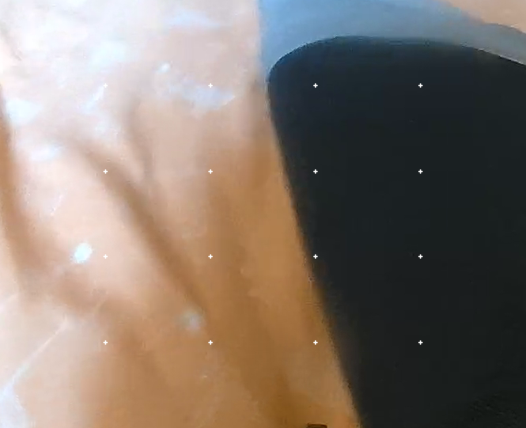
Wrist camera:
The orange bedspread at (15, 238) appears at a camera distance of 154 mm.
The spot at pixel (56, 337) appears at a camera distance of 128 mm.
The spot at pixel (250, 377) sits 125 mm from the camera.
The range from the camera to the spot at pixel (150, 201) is 175 mm.
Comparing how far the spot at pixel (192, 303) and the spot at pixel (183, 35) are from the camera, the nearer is the spot at pixel (192, 303).
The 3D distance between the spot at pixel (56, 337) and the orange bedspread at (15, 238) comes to 46 mm.
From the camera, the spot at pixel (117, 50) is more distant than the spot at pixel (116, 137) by 81 mm.
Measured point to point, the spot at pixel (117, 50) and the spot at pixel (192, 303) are 211 mm apart.
